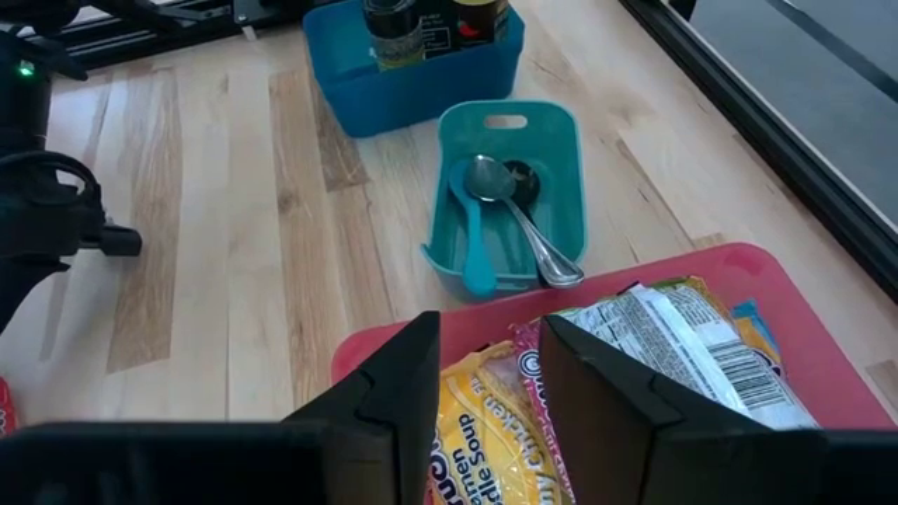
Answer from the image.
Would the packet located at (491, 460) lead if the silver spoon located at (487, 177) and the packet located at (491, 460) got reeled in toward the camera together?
Yes.
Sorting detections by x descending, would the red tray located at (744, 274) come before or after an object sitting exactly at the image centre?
Before.
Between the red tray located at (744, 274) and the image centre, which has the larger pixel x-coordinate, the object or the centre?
The object.
